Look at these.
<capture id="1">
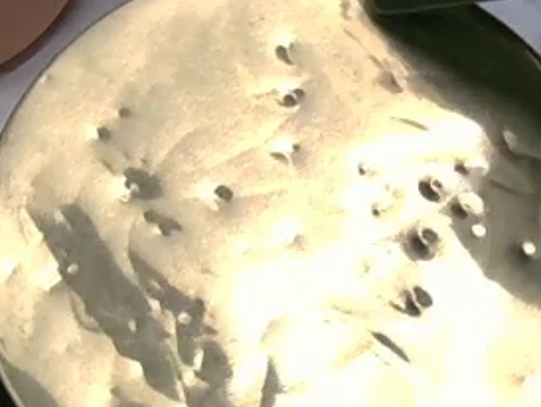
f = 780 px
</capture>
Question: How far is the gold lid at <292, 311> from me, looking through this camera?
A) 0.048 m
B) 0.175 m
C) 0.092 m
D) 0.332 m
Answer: C

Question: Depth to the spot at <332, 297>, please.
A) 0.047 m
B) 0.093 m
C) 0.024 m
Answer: B

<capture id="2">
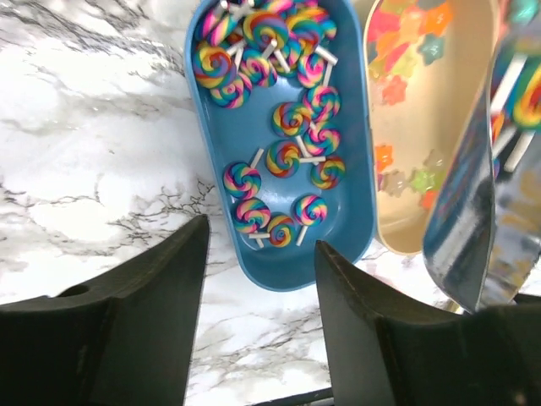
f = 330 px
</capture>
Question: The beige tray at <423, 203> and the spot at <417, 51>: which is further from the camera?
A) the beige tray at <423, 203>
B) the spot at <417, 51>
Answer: A

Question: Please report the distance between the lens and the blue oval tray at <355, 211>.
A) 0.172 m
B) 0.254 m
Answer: B

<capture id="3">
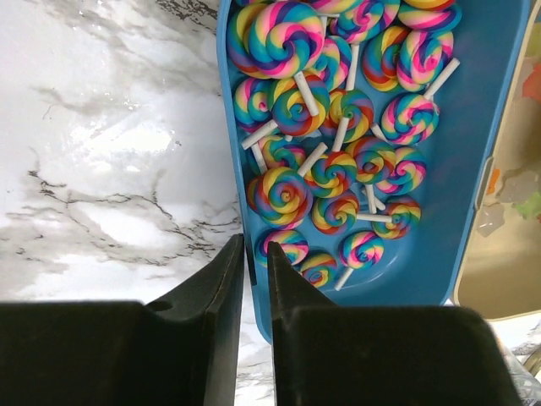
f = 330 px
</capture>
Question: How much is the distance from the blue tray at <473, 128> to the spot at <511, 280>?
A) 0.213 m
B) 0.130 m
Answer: B

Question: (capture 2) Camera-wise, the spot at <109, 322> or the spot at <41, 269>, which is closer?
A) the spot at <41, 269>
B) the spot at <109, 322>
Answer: B

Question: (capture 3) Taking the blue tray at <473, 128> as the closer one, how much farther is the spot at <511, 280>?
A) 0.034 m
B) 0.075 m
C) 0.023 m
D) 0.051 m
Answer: B

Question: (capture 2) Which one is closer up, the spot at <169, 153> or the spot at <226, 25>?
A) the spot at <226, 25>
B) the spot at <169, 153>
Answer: A

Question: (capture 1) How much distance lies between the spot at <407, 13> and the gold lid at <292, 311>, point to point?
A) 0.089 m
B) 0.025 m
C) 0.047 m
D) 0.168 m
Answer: C

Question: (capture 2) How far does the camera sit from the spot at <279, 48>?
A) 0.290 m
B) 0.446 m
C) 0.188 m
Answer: C

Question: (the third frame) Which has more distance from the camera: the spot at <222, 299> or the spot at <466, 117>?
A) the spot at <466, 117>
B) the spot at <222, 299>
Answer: A

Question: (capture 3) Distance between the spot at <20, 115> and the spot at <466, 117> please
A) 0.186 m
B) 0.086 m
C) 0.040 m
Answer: A

